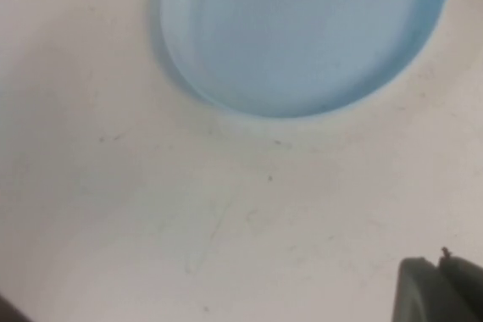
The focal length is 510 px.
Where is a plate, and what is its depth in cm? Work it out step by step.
Pixel: (274, 52)
Edge pixels: (169, 53), (417, 53)
Apparent size = 417 − 169 = 248 px
Actual size ≈ 16.3 cm
Distance from the camera = focal length × actual size / apparent size = 510 × 16.3 / 248 = 33.5 cm
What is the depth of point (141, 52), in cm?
37.4
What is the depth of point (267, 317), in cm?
31.0
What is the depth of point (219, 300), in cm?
31.8
